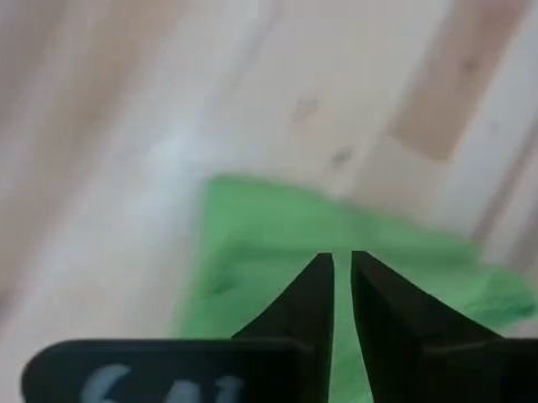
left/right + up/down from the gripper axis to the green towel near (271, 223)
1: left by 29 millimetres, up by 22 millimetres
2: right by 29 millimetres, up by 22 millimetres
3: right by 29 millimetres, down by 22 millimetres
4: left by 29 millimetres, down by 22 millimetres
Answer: 4
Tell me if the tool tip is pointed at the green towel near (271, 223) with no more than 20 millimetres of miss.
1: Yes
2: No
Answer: 2
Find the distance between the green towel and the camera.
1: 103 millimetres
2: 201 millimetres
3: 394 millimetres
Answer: 2
